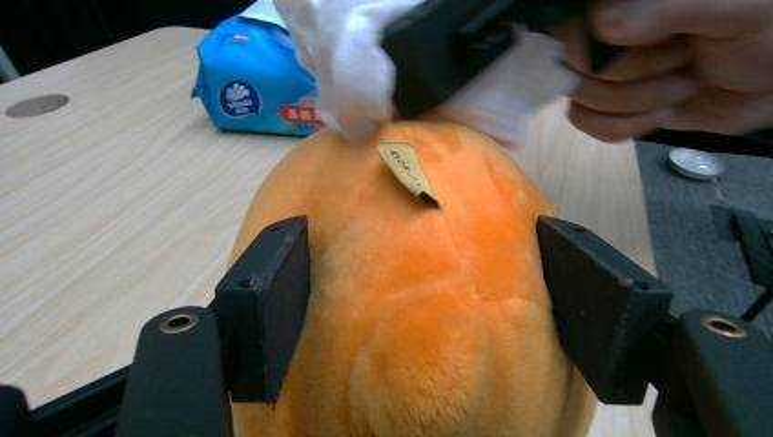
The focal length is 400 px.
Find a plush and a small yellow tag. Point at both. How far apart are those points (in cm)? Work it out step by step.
Plush: at (429, 365), depth ≈ 7.1 cm
Small yellow tag: at (407, 173), depth ≈ 8.5 cm
Offset in the image plane ≈ 3.6 cm
Depth offset = 8.5 − 7.1 = 1.4 cm
Total distance = √(offset in the image plane² + depth offset²) = √(3.6² + 1.4²) = 3.9 cm
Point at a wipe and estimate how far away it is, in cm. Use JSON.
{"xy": [349, 62], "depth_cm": 9.1}
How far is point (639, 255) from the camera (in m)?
0.221
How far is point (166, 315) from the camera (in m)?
0.065
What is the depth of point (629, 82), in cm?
15.3
